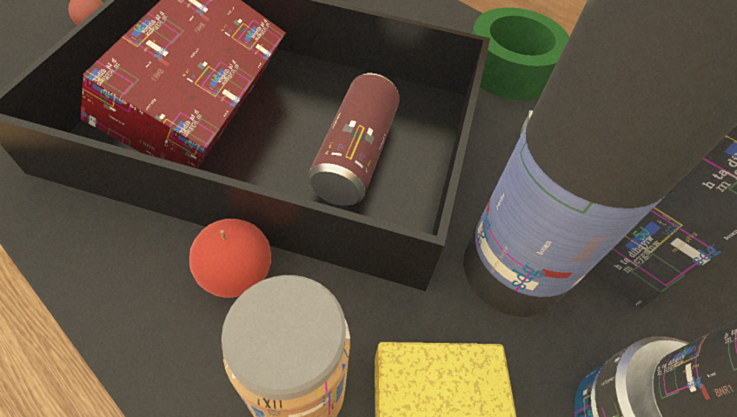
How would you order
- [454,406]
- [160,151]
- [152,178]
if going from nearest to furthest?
[454,406], [152,178], [160,151]

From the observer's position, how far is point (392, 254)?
348mm

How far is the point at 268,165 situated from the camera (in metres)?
0.442

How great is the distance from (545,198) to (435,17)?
1.412 ft

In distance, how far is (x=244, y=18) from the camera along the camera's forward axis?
0.451 m

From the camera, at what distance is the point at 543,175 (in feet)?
0.846

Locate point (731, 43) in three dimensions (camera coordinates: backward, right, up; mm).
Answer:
(-174, 139, 63)

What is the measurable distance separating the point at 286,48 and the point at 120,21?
175mm

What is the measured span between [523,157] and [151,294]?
297 millimetres

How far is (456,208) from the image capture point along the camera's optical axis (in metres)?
0.432

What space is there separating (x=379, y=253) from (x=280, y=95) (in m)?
0.241

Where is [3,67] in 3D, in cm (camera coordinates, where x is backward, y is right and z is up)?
(-49.9, -40.0, 15.5)

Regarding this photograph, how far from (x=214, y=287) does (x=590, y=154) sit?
261 millimetres

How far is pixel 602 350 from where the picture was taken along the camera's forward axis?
1.184 ft

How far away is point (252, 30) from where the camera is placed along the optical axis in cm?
45.0

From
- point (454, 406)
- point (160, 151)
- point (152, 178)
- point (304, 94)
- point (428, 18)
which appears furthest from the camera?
point (428, 18)

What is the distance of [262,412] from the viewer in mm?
237

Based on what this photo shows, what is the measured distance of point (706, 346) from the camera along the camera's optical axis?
0.240 metres

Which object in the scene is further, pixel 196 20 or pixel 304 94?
pixel 304 94

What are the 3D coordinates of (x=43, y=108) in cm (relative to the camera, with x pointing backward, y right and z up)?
(-41.1, -29.4, 9.1)

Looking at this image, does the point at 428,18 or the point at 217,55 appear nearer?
the point at 217,55

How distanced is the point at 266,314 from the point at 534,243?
174 mm
